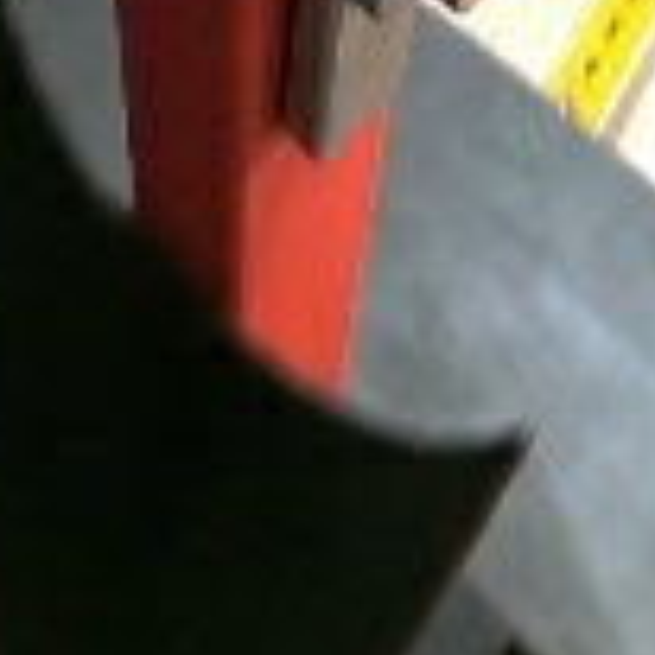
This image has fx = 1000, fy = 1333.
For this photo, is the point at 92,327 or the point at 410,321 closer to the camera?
The point at 92,327, it seems.
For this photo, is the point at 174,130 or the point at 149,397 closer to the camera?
The point at 174,130, it seems.
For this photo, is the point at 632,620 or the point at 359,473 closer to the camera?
The point at 359,473, it seems.
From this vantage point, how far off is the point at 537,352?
It's about 422 millimetres away.
